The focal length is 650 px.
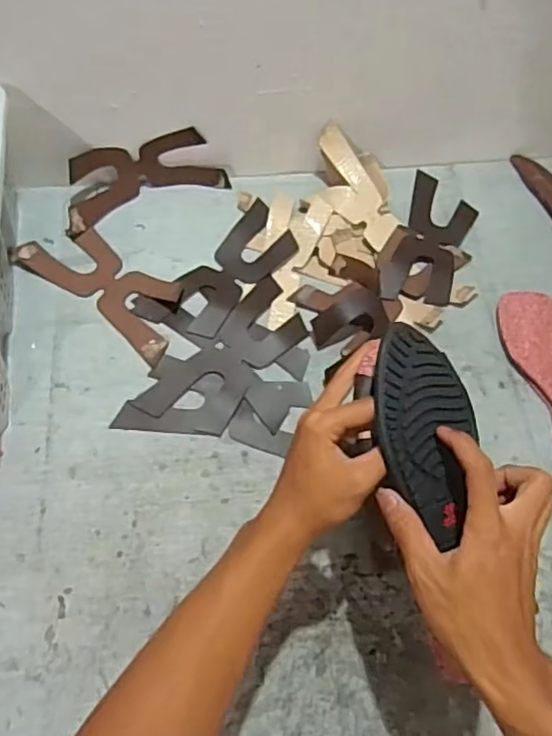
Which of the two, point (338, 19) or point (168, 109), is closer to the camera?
point (338, 19)

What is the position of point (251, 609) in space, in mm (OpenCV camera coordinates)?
(-15, 154, 432)

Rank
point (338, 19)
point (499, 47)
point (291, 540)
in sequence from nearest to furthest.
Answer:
point (291, 540) < point (338, 19) < point (499, 47)

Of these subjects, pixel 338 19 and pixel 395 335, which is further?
pixel 338 19

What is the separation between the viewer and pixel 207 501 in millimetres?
645

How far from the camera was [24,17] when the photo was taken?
609 millimetres

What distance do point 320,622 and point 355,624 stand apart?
0.104 feet

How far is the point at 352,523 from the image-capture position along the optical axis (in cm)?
64.0

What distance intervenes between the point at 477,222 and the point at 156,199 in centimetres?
40.8

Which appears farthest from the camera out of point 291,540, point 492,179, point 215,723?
point 492,179

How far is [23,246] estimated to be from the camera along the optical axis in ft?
2.415

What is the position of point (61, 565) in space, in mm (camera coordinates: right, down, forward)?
(-195, 178, 607)

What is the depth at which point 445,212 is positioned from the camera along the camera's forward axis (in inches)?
32.16

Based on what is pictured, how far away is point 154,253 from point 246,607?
0.462 metres

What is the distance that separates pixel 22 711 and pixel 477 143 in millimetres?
798

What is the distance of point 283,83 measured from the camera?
698 mm

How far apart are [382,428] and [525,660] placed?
16.2 centimetres

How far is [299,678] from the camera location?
1.897 ft

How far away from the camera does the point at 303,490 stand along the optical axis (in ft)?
1.527

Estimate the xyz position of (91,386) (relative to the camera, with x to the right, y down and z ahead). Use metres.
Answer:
(-0.193, 0.019, 0.685)

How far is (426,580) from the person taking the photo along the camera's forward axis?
0.426m

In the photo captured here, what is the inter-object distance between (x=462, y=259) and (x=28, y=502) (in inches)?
21.74

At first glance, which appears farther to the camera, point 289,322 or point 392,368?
point 289,322
